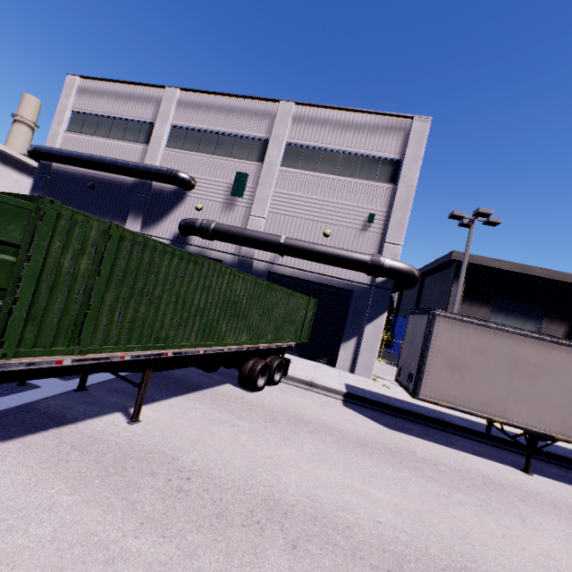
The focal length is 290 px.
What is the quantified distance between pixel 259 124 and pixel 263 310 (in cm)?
1388

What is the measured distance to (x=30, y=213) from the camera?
368 cm

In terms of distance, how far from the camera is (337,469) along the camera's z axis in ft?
19.5

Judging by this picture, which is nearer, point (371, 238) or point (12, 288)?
point (12, 288)

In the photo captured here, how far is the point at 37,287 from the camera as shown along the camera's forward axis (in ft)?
12.6

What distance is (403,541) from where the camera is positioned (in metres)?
4.36

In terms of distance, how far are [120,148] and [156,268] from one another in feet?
61.9

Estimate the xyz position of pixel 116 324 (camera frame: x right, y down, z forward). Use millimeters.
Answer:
(-2929, 672, 4945)

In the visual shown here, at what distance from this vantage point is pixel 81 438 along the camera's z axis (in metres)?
4.88

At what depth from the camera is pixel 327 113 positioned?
685 inches

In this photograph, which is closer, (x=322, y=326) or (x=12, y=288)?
(x=12, y=288)

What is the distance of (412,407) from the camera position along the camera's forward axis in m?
11.6

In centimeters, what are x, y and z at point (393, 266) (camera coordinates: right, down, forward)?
(543, -97, 1442)

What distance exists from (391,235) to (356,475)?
1279 cm

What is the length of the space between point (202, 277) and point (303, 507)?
4798 millimetres

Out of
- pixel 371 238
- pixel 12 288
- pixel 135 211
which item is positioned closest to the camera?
pixel 12 288

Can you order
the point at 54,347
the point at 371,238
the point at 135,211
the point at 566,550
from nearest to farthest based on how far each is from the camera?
the point at 54,347 < the point at 566,550 < the point at 371,238 < the point at 135,211

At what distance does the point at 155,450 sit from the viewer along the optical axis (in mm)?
5039

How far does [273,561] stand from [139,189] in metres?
20.3

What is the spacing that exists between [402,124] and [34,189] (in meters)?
24.7

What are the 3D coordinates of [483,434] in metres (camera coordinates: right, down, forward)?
(7.19, 5.43, 10.44)

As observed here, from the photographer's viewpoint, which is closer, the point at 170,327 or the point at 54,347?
the point at 54,347

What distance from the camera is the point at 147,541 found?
3.33m
